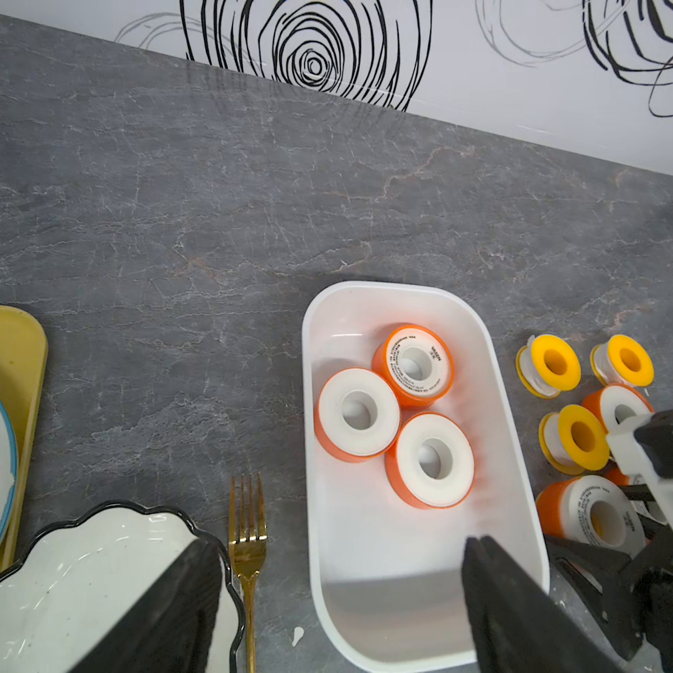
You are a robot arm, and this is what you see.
**What's the labelled roll at (431, 456)'s width (metres)? Tell me briefly.**
Something like 0.074 m.

**Measure how far the labelled roll at (431, 456) and the gold fork at (248, 536) are from each other. Use metres. Tell me briefly.**
Estimated: 0.157 m.

**How far back from the lens is the labelled roll at (431, 456) (metres)? Tell me briefly.**
0.321 m or so.

